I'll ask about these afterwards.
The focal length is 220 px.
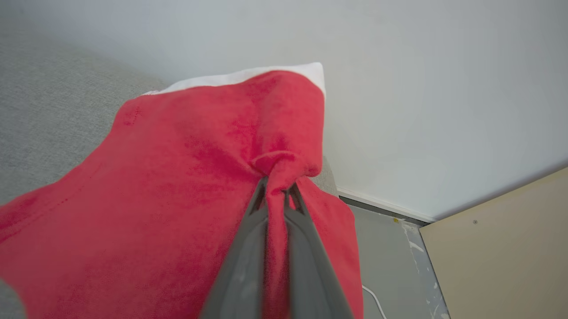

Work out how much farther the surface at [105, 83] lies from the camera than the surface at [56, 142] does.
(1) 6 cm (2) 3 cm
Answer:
1
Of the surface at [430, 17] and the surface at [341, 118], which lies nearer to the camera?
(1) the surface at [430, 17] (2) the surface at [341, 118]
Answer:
1
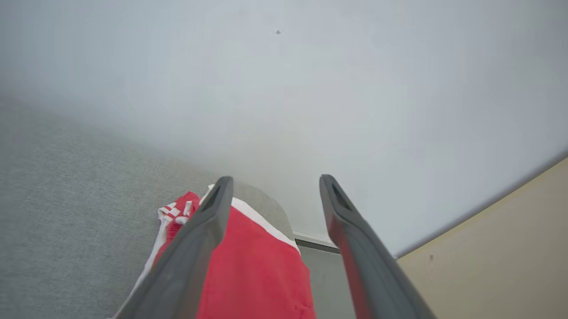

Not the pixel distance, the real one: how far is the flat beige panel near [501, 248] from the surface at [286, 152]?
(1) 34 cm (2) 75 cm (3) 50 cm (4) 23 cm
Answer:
2
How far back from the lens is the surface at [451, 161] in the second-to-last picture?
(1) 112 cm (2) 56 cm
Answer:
2
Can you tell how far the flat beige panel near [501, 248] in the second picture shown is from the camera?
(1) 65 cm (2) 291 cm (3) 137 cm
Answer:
1
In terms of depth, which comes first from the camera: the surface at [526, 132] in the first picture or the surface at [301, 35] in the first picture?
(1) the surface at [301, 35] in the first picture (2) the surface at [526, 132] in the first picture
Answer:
1
